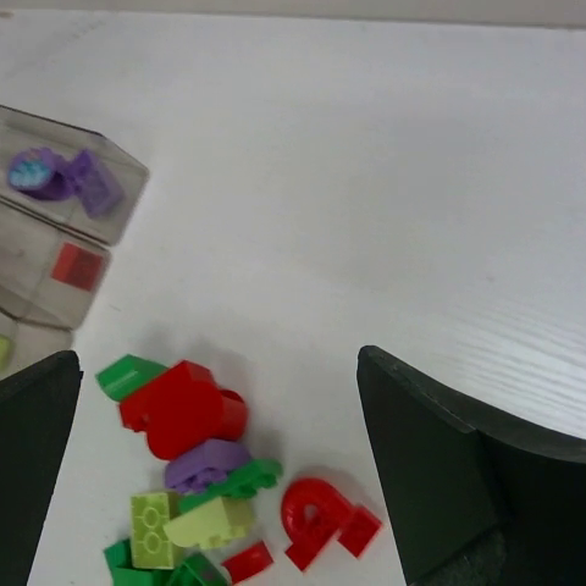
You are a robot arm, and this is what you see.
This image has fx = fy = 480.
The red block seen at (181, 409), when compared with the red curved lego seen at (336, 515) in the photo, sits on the left.
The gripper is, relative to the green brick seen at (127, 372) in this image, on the right.
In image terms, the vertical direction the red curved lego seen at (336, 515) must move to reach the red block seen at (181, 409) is up.
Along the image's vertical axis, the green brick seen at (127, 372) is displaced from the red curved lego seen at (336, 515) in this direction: up.
